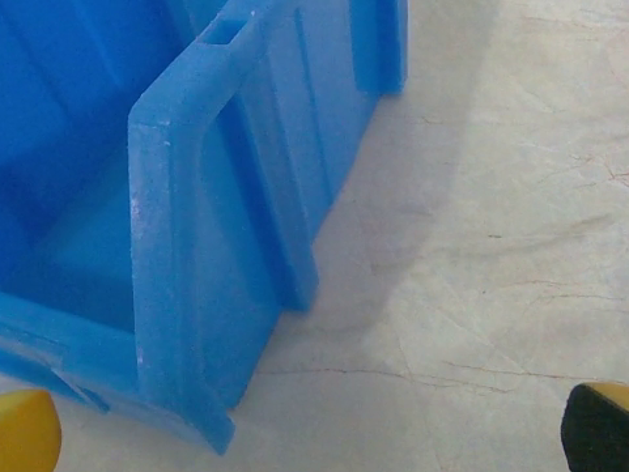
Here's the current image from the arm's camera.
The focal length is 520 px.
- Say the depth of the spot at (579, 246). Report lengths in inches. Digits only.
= 7.7
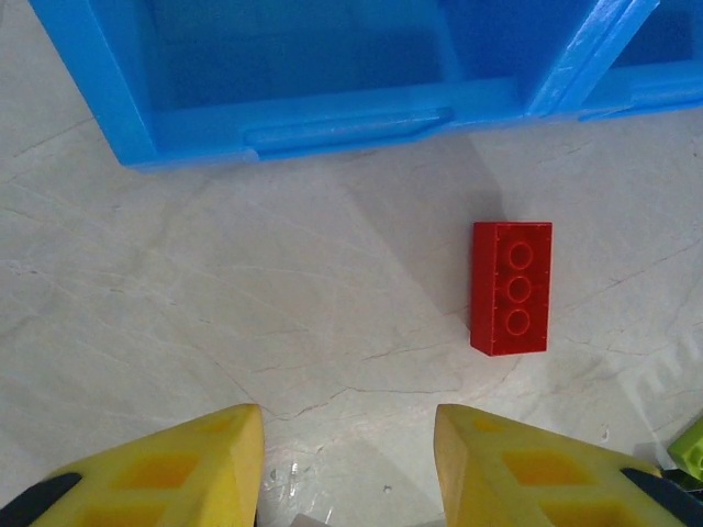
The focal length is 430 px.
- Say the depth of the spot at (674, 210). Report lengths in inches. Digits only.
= 9.8
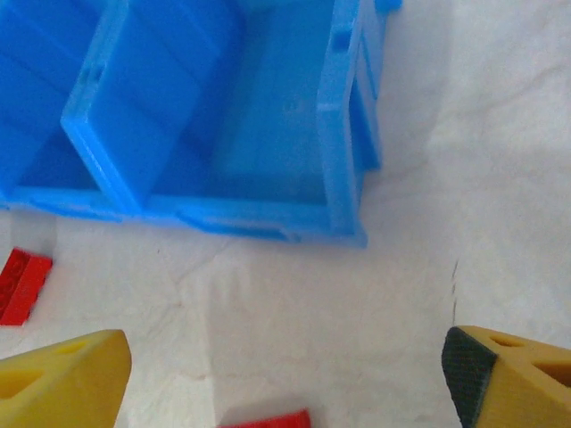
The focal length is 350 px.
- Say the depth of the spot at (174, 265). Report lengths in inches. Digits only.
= 10.9
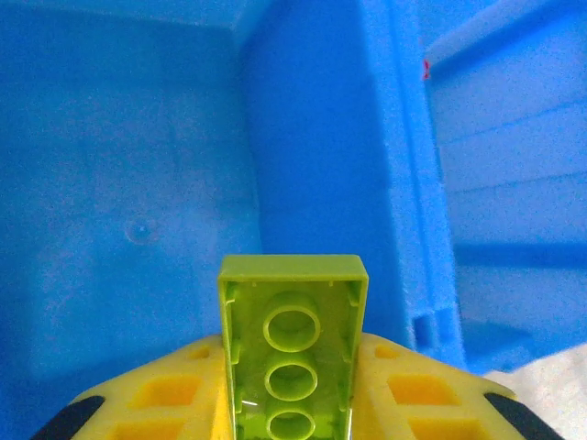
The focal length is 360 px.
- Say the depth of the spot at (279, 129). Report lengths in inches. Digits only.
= 6.8
